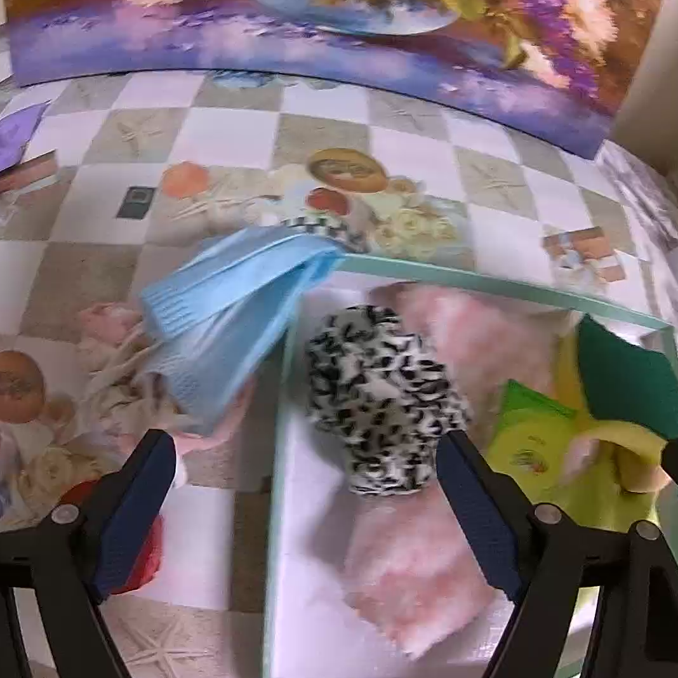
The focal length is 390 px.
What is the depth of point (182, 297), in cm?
12.7
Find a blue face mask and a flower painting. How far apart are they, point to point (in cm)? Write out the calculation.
Blue face mask: pixel (218, 315), depth: about 13.6 cm
Flower painting: pixel (532, 37), depth: about 21.2 cm
Gap across the image: about 32.6 cm
Depth gap = 21.2 - 13.6 = 7.6 cm
Distance = sqrt(gap across the image^2 + depth gap^2) = sqrt(32.6^2 + 7.6^2) = 33.5 cm
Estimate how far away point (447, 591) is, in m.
0.12
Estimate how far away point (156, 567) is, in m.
0.14
